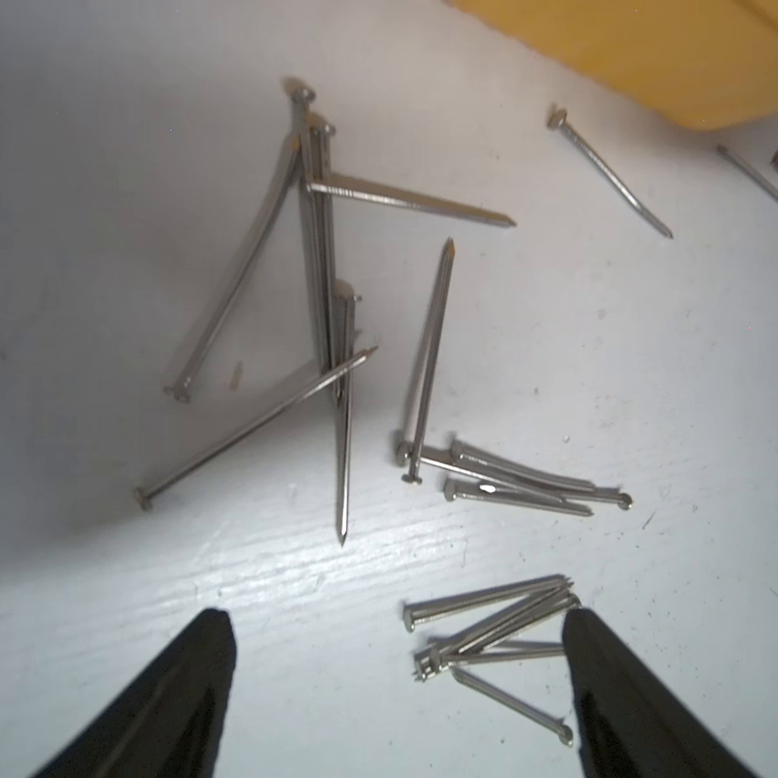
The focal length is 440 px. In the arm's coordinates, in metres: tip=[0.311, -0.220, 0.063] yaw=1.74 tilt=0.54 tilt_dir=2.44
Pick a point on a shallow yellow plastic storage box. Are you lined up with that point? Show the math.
Shallow yellow plastic storage box: at (718, 63)
Going straight down, the gripper lands at: (338, 529)
Error right in the image ≈ 0.106 m
Error up in the image ≈ 0.133 m
Image right, in the arm's axes = (cos(yaw), sin(yaw)) = (cos(1.74), sin(1.74)) = (-0.168, 0.986)
Image up, in the arm's axes = (-sin(yaw), cos(yaw)) = (-0.986, -0.168)
Move = error right * image right + error up * image up = 0.106 * (-0.168, 0.986) + 0.133 * (-0.986, -0.168) = (-0.149, 0.082) m
Target = tip + move = (0.311, -0.220) + (-0.149, 0.082) = (0.162, -0.138) m
Distance to move = sqrt((-0.149)^2 + 0.082^2) = 0.170 m
Lined up (within 0.02 m)? 0.170 >= 0.02, so no
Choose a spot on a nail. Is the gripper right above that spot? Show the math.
Nail: at (558, 122)
Going straight down, the gripper lands at: (338, 529)
Error right in the image ≈ 0.078 m
Error up in the image ≈ 0.125 m
Image right, in the arm's axes = (cos(yaw), sin(yaw)) = (cos(1.74), sin(1.74)) = (-0.168, 0.986)
Image up, in the arm's axes = (-sin(yaw), cos(yaw)) = (-0.986, -0.168)
Move = error right * image right + error up * image up = 0.078 * (-0.168, 0.986) + 0.125 * (-0.986, -0.168) = (-0.136, 0.056) m
Target = tip + move = (0.311, -0.220) + (-0.136, 0.056) = (0.175, -0.164) m
Distance to move = sqrt((-0.136)^2 + 0.056^2) = 0.147 m
Lined up (within 0.02 m)? 0.147 >= 0.02, so no
